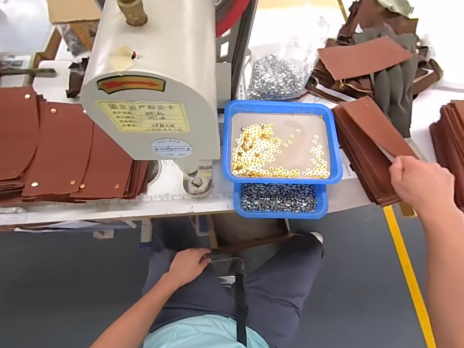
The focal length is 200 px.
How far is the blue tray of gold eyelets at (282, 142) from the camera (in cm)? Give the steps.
Endpoints: (222, 143), (338, 143)
Actual size ≈ 29.1 cm
Apparent size = 338 - 222 = 116 px
Depth = focal length * actual size / apparent size = 200 * 29.1 / 116 = 50.2 cm
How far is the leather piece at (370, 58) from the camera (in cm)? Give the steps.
Endpoints: (325, 67), (409, 51)
Actual size ≈ 24.7 cm
Apparent size = sqrt((409 - 325)^2 + (67 - 51)^2) = 86 px
Depth = focal length * actual size / apparent size = 200 * 24.7 / 86 = 57.4 cm
